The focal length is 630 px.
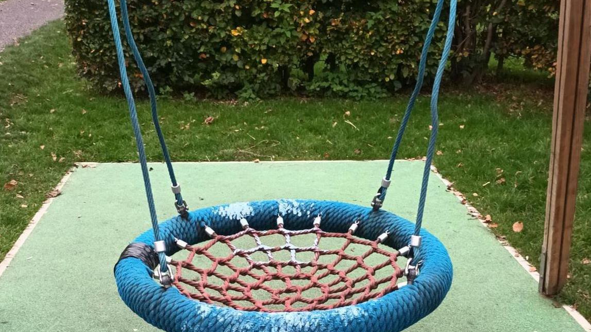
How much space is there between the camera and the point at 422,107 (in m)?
5.77

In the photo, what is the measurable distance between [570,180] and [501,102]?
11.9 ft

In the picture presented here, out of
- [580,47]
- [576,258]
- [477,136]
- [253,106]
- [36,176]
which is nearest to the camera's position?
[580,47]

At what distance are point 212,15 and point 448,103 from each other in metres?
2.34

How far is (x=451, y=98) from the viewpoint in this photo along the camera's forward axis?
20.1 feet

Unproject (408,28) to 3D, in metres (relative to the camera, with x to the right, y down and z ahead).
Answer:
(1.06, -1.30, 5.97)

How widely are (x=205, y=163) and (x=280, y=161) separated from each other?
1.71 ft

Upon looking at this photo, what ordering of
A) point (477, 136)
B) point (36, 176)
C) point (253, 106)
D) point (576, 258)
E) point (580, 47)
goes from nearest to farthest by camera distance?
point (580, 47)
point (576, 258)
point (36, 176)
point (477, 136)
point (253, 106)

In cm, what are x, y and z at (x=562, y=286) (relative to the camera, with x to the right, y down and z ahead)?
(111, 50, 261)

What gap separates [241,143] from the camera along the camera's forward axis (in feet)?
15.8

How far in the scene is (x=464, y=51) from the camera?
616 centimetres

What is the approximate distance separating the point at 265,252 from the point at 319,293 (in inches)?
14.0

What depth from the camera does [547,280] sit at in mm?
2574

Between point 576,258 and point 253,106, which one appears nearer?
point 576,258

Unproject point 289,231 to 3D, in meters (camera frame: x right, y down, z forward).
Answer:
(-0.02, 0.26, 2.49)

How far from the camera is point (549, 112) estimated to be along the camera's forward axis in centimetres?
556

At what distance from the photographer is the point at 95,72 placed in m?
5.91

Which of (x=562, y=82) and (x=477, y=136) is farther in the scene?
(x=477, y=136)

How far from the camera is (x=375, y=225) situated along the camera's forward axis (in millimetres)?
2384

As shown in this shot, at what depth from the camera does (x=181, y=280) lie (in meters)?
1.98

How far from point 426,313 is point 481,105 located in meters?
4.46

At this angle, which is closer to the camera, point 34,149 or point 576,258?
point 576,258

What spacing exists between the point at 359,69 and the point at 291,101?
0.73 m
